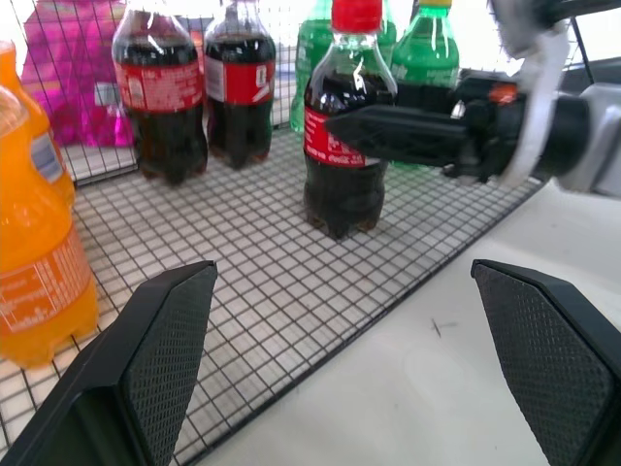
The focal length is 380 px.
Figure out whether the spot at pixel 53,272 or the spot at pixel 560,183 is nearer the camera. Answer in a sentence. That would be the spot at pixel 53,272.
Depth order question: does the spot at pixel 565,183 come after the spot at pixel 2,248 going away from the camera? Yes
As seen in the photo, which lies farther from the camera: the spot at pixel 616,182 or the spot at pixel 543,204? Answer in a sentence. That would be the spot at pixel 543,204.
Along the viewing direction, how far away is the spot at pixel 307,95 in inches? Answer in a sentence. I'd say 9.4 in.
